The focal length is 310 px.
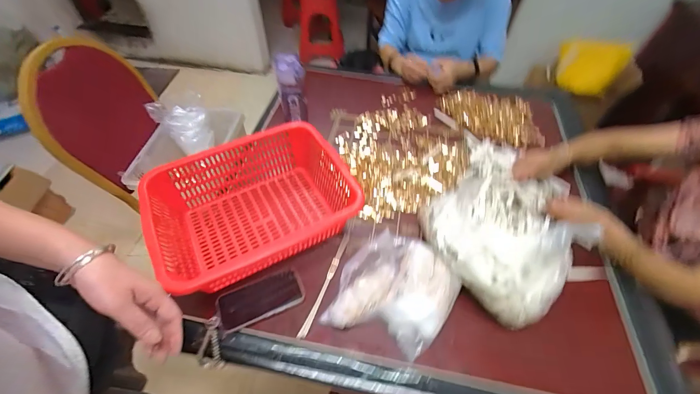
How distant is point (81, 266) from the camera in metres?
0.33

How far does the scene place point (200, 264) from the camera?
634 mm

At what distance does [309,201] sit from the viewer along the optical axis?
2.441 feet

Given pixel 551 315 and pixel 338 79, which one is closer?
pixel 551 315

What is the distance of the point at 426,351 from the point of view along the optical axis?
545 millimetres

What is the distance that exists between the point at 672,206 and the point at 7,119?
10.558 ft

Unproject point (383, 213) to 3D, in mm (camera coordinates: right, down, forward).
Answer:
(79, 38, 719)

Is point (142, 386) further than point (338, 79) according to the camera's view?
No

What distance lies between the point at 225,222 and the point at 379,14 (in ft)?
6.75

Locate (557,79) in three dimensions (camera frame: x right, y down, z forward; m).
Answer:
(1.132, -0.639, 1.676)

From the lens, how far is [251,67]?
239.2cm

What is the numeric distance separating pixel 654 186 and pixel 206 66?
2.83 metres

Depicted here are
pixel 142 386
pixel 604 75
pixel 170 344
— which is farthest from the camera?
pixel 604 75

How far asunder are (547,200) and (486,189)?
0.15 m

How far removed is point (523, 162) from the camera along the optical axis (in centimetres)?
72.3

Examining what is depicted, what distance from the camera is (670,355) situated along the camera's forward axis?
0.59 metres

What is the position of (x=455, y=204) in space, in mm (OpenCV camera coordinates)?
(224, 15, 655)

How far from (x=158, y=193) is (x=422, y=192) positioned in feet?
1.97

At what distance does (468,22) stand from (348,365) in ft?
3.78

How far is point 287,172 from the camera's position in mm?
791

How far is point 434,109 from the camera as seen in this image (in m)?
0.96

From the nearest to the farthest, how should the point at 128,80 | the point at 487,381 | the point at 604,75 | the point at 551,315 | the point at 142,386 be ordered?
the point at 487,381
the point at 551,315
the point at 142,386
the point at 128,80
the point at 604,75

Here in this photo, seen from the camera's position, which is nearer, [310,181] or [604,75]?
[310,181]
